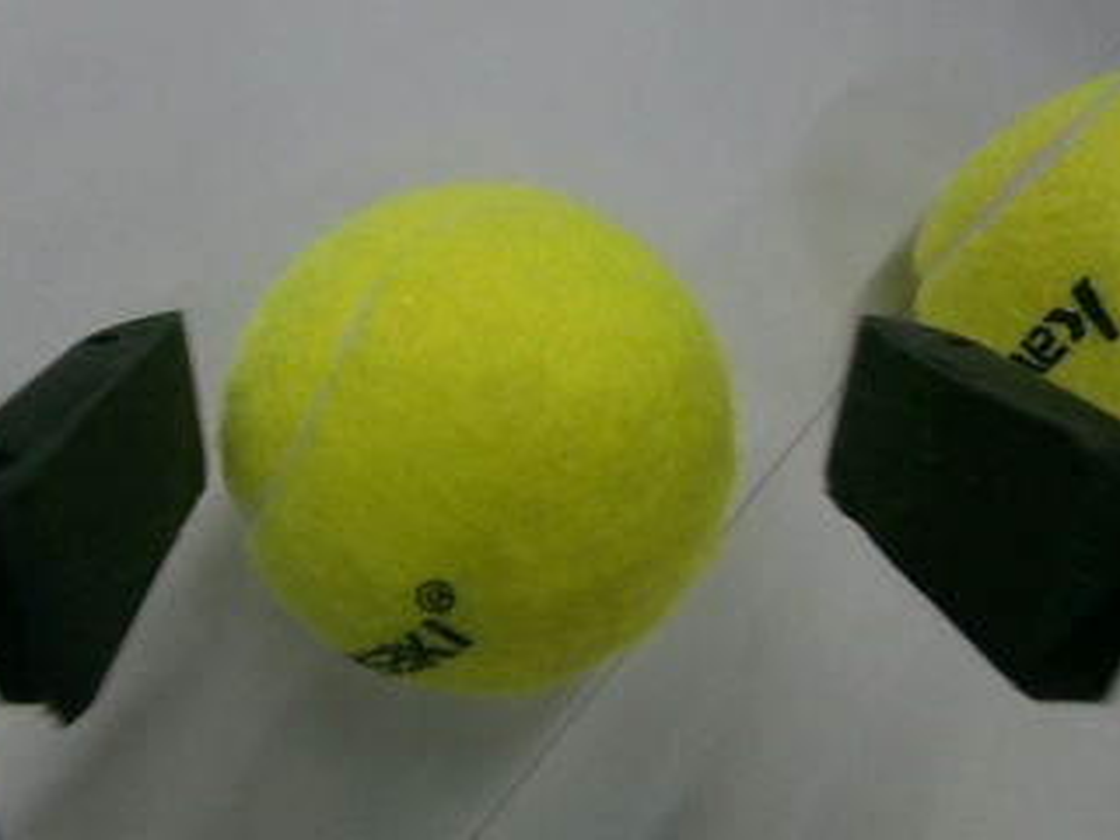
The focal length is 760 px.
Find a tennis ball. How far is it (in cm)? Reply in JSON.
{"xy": [477, 411], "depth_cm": 7.2}
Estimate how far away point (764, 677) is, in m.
0.136
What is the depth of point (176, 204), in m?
0.138
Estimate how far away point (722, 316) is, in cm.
15.4
